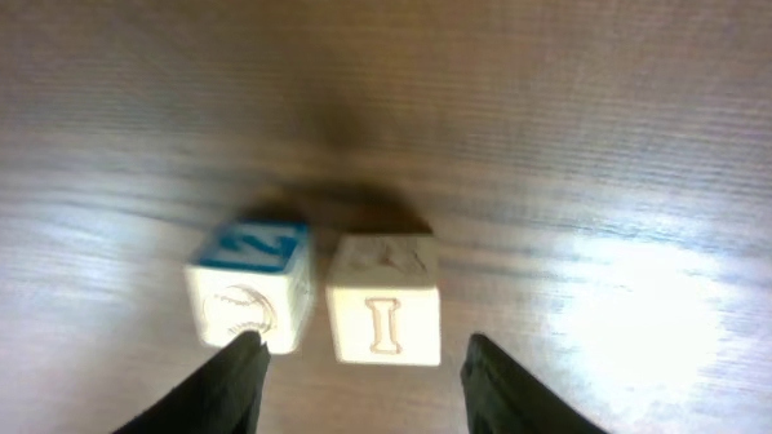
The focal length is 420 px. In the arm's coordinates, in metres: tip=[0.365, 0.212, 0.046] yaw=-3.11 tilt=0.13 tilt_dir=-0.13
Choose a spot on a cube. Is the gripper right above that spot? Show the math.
Cube: at (381, 289)
Going straight down, the gripper lands at: (374, 285)
Gap right in the image: about 0.002 m
Gap up in the image: about -0.001 m
Image right, in the arm's axes = (cos(yaw), sin(yaw)) = (cos(-3.11), sin(-3.11)) = (-1.000, -0.032)
Image up, in the arm's axes = (-sin(yaw), cos(yaw)) = (0.032, -1.000)
Move = gap right * image right + gap up * image up = 0.002 * (-1.000, -0.032) + (-0.001) * (0.032, -1.000) = (-0.002, 0.001) m
New position = tip + move = (0.365, 0.212) + (-0.002, 0.001) = (0.363, 0.213) m
Length of the move = sqrt((-0.002)^2 + 0.001^2) = 0.002 m
Lined up (within 0.02 m)? 0.002 < 0.02, so yes
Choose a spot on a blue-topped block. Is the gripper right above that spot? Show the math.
Blue-topped block: at (254, 246)
Going straight down, the gripper lands at: (374, 285)
Gap right in the image: about -0.040 m
Gap up in the image: about 0.003 m
Image right, in the arm's axes = (cos(yaw), sin(yaw)) = (cos(-3.11), sin(-3.11)) = (-1.000, -0.032)
Image up, in the arm's axes = (-sin(yaw), cos(yaw)) = (0.032, -1.000)
Move = gap right * image right + gap up * image up = -0.040 * (-1.000, -0.032) + 0.003 * (0.032, -1.000) = (0.040, -0.002) m
New position = tip + move = (0.365, 0.212) + (0.040, -0.002) = (0.405, 0.210) m
Length of the move = sqrt(0.040^2 + (-0.002)^2) = 0.040 m
Lined up (within 0.02 m)? 0.040 >= 0.02, so no
